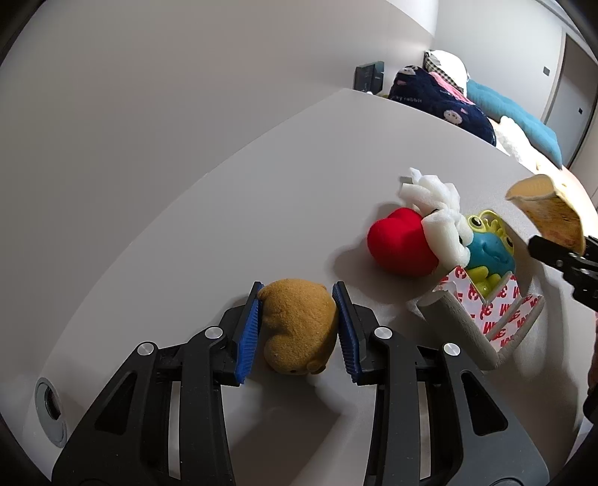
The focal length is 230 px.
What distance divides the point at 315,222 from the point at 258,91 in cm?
15.3

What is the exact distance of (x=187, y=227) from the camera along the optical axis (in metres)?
0.160

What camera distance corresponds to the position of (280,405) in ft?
0.304

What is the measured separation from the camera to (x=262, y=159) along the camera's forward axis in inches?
8.22

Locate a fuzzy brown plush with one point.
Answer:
(299, 325)

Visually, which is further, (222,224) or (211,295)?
(222,224)

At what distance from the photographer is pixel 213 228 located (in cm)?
15.9

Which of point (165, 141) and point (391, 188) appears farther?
point (391, 188)

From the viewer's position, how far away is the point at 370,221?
16.2 cm

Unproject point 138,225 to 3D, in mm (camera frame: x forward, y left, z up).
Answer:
(153, 130, 10)

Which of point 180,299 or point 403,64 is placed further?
point 403,64

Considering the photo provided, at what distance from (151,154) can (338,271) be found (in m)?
0.157

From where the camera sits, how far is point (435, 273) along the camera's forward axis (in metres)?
0.135

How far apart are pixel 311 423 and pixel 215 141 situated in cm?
22.2

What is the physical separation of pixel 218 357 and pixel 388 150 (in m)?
0.238

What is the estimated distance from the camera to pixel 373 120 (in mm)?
266

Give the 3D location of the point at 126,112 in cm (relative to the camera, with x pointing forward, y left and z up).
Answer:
(10.2, 11.4, 8.3)

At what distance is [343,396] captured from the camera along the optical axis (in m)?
0.095
